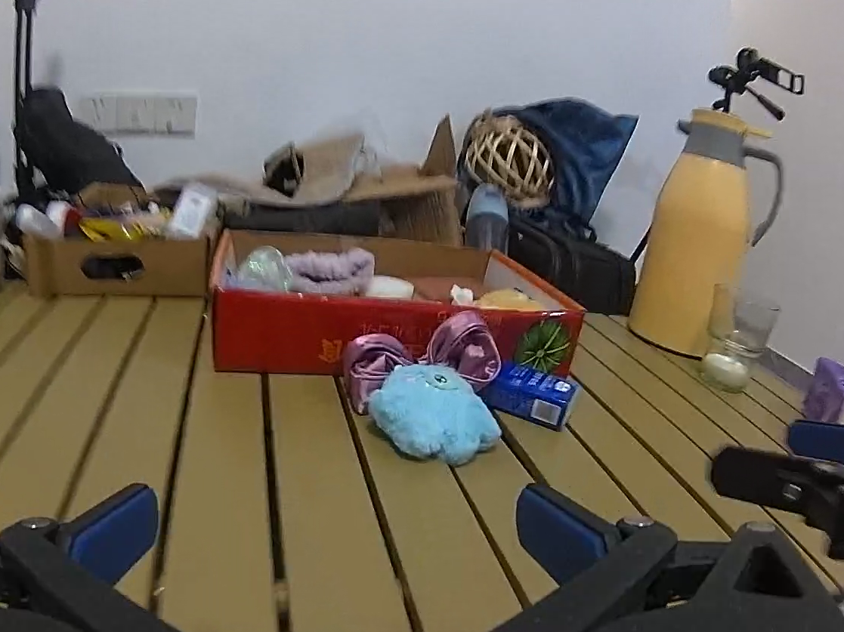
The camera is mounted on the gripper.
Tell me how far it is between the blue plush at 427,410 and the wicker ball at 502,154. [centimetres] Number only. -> 84.7
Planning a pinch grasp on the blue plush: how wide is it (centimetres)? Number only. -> 8.1
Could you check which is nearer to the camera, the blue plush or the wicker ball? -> blue plush
